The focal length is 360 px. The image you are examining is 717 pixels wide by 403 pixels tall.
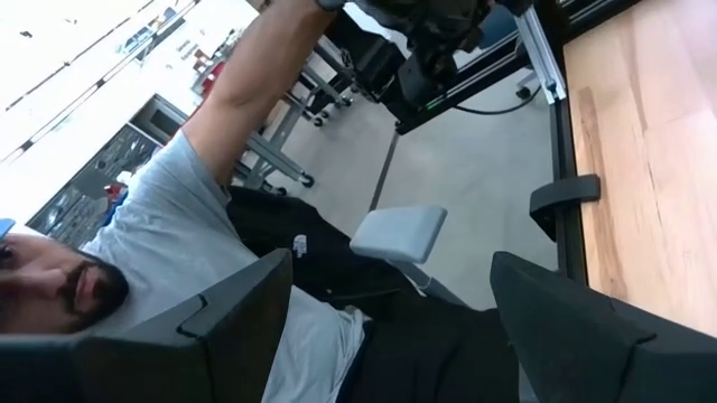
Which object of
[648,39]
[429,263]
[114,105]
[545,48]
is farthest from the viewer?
[114,105]

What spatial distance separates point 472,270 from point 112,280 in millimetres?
1312

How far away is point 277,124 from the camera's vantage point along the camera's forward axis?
3599mm

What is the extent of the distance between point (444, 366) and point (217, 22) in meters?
5.263

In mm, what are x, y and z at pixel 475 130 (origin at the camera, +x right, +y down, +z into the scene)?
(664, -410, 2072)

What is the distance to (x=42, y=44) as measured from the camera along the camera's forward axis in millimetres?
3630

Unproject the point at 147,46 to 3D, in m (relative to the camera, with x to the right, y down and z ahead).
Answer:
(-2.489, -1.835, 4.247)

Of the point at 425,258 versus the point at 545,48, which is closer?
the point at 545,48

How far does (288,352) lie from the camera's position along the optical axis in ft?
1.908

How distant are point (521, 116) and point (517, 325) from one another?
198.2cm

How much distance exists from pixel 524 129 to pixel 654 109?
5.162 ft

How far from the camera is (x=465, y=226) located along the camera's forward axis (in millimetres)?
1681

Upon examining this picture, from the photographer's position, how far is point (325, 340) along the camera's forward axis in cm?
62.9

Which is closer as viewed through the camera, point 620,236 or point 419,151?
point 620,236

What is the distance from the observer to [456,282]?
4.999ft

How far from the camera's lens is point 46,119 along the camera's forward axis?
12.052 feet

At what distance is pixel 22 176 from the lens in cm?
354.3

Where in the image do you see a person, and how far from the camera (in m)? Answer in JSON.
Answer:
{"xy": [168, 224], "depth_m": 0.525}
